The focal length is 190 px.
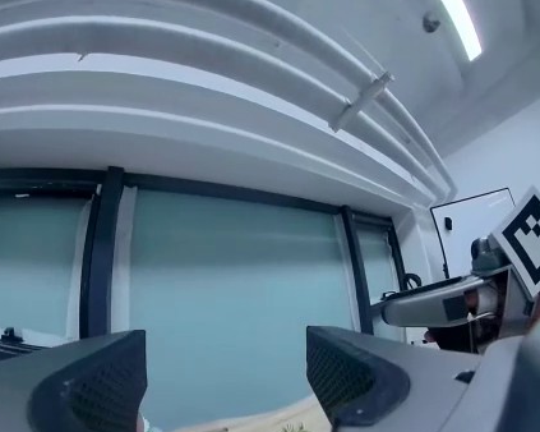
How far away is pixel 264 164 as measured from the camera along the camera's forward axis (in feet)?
3.140

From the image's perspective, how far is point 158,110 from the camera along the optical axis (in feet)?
2.343

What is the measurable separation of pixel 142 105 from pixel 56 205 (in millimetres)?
628

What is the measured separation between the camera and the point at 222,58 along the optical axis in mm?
605

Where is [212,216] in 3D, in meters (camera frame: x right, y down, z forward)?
(-0.316, 0.001, 1.028)

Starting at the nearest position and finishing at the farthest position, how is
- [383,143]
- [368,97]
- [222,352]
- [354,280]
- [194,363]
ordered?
[194,363], [222,352], [368,97], [383,143], [354,280]

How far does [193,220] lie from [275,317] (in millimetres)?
703

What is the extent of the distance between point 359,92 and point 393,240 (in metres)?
1.608

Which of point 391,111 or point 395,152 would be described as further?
point 395,152

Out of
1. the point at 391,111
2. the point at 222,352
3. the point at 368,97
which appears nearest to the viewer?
the point at 222,352

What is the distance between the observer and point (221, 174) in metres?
0.979

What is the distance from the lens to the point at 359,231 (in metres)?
1.711

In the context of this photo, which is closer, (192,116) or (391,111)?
(192,116)

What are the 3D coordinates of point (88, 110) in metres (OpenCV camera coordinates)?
(-0.705, -0.462, 0.527)

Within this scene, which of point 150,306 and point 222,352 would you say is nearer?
point 150,306

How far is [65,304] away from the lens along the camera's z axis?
0.472 m

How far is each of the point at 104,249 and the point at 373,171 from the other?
1854 millimetres

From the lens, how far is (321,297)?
121.8 cm

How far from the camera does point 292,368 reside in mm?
921

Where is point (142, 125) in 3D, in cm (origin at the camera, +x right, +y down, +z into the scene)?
(-49.2, -37.8, 63.5)

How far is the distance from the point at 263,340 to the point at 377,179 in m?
1.509

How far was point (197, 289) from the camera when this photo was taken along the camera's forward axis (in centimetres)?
83.4

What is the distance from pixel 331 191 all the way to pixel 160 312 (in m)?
1.254
